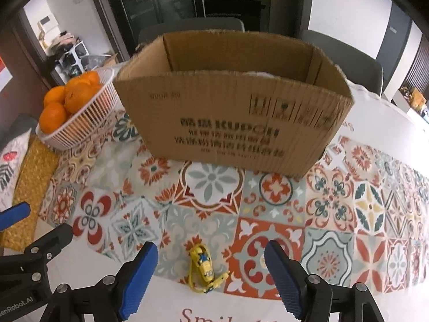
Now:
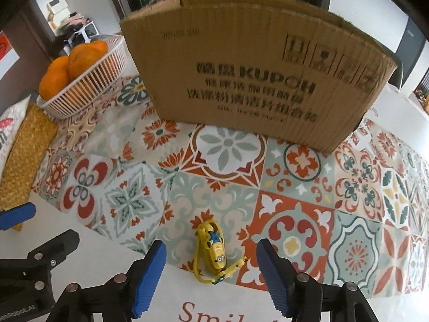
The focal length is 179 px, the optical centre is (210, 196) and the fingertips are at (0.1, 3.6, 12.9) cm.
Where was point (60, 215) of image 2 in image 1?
[71, 242]
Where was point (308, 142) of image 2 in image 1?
[281, 171]
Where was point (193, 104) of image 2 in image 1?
[180, 147]
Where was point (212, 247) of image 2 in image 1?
[202, 265]
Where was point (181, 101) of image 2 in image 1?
[170, 145]
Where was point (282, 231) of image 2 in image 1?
[259, 249]
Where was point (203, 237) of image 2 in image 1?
[194, 257]
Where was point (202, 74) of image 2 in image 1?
[185, 126]
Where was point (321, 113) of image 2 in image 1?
[287, 150]
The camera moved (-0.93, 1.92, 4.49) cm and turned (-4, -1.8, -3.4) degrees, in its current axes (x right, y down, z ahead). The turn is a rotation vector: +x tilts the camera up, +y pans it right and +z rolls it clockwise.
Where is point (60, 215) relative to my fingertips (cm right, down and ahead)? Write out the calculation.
Same point in image 1: (71, 242)
Lens distortion: large, but it mostly cancels out here
Without the rotation = (71, 242) rotated by (4, 1.8, 3.4) degrees = (80, 220)
Shift in x = 80 - 60 = 20 px
Pixels from centre = 80 - 210 = -130 px
Depth = (focal length * move right - pixels from centre * move ahead) / shift = (179 * (-0.93) - (-130) * 4.49) / 20 = (-166.47 - (-583.7)) / 20 = 417.23 / 20 = 20.9 cm
Right of the camera ~ -23.9 cm
Down from the camera ~ 3.1 cm
From the fingertips = (right, down, depth) - fingertips = (-23.9, 3.1, 20.9) - (0.1, 3.6, 12.9) = (-24.0, -0.5, 8.0) cm
Between the fingers? no
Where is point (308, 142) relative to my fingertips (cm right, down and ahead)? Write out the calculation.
Same point in image 1: (281, 171)
Lens distortion: too large to triangulate
Depth ~ 17.9 cm
Right of the camera ~ 11.5 cm
Down from the camera ~ -6.3 cm
From the fingertips = (right, down, depth) - fingertips = (11.5, -6.3, 17.9) - (0.1, 3.6, 12.9) = (11.4, -9.9, 5.0) cm
Between the fingers? no
